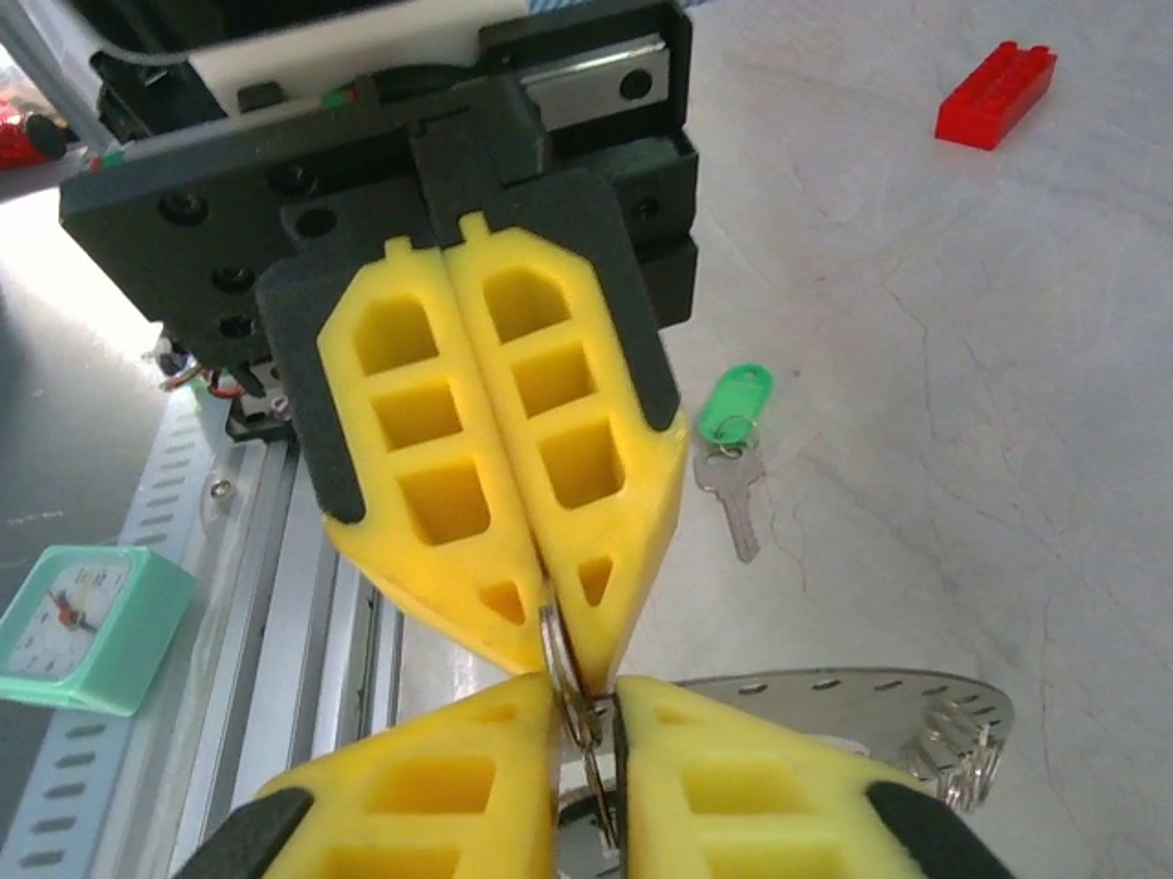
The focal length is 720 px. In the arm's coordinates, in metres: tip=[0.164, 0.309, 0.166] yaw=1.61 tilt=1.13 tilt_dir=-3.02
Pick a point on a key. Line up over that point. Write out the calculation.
Key: at (726, 477)
Where the gripper would land: (589, 713)
Error right in the image ≈ 0.031 m
Error up in the image ≈ 0.138 m
Image right, in the arm's axes = (cos(yaw), sin(yaw)) = (cos(1.61), sin(1.61)) = (-0.039, 0.999)
Image up, in the arm's axes = (-sin(yaw), cos(yaw)) = (-0.999, -0.039)
Move = error right · image right + error up · image up = 0.031 · (-0.039, 0.999) + 0.138 · (-0.999, -0.039) = (-0.139, 0.026) m
Target = tip + move = (0.164, 0.309) + (-0.139, 0.026) = (0.025, 0.335) m
Distance to move = √((-0.139)² + 0.026²) = 0.141 m
Lined up to begin with (within 0.02 m)? 0.141 ≥ 0.02, so no
